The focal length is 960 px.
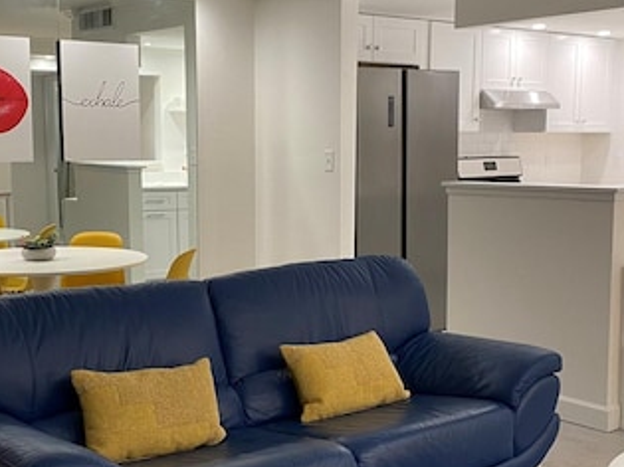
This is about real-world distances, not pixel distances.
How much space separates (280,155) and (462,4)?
71.8 inches

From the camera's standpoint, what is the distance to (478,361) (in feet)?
11.6

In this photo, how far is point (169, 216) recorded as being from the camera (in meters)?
6.26

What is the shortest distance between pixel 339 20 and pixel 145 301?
3222 mm

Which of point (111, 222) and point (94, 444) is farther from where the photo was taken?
point (111, 222)

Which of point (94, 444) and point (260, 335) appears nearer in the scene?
point (94, 444)

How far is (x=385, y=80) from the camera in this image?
6.23 m

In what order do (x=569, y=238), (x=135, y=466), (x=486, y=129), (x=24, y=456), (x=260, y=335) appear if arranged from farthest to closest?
(x=486, y=129), (x=569, y=238), (x=260, y=335), (x=135, y=466), (x=24, y=456)

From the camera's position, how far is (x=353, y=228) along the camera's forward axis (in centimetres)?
620

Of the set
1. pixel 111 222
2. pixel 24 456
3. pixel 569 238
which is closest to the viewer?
pixel 24 456

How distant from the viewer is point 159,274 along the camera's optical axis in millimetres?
6253

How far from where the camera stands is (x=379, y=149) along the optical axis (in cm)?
626

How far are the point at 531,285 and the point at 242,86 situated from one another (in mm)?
2629

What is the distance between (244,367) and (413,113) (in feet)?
11.2

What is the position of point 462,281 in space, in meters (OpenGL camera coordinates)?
(0.81, -0.26, -5.21)

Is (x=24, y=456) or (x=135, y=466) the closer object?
(x=24, y=456)

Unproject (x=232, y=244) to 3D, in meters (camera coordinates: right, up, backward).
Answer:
(-0.55, -0.08, -6.57)

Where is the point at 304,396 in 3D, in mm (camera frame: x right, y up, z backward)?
(-29, -570, -3333)

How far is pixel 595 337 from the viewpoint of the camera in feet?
15.1

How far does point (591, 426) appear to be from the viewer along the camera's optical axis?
4617 millimetres

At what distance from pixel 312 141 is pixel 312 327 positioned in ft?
9.31

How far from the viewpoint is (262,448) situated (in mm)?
2961

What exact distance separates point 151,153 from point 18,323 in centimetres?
328
